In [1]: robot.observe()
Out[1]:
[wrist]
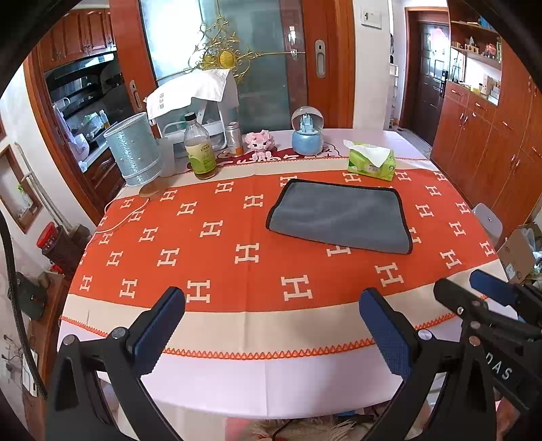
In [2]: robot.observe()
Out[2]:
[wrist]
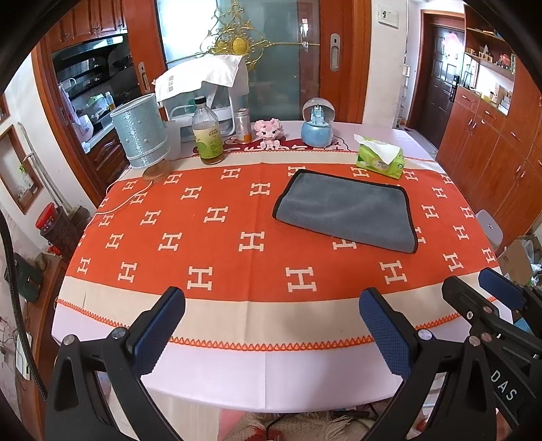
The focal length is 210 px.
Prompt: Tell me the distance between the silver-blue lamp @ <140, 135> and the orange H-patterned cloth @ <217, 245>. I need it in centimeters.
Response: About 35.3 centimeters.

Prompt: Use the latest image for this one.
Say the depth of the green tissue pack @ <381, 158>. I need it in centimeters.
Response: About 44.8 centimeters.

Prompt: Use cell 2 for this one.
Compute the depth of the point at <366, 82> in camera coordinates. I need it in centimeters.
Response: About 60.5 centimeters.

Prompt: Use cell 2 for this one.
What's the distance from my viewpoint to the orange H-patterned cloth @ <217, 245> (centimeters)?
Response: About 39.2 centimeters.

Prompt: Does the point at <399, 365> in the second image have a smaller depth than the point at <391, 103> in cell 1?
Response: Yes.

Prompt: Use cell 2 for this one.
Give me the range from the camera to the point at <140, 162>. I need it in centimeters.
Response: About 46.6 centimeters.

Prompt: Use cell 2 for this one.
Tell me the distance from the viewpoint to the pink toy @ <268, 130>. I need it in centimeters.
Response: About 58.0 centimeters.

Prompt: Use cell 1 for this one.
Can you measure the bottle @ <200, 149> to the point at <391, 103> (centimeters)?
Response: About 316.3 centimeters.

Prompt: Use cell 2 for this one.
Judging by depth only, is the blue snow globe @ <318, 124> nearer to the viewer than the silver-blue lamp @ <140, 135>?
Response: No.

